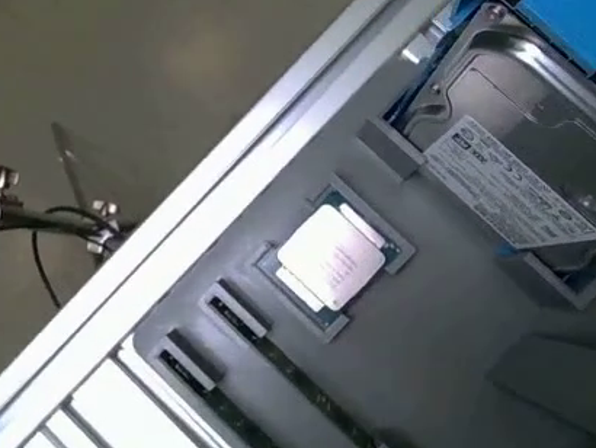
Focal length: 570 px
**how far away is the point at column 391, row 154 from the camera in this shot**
282 millimeters.

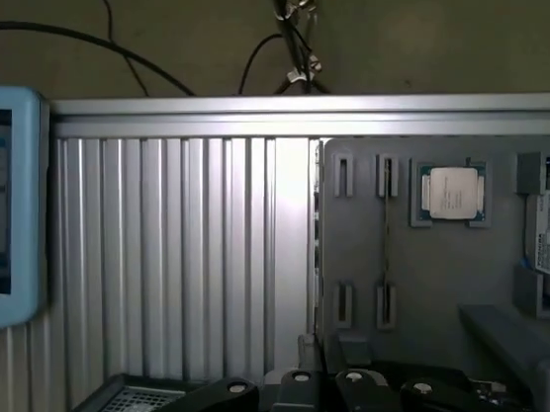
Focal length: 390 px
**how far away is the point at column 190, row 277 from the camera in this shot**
367 millimeters.

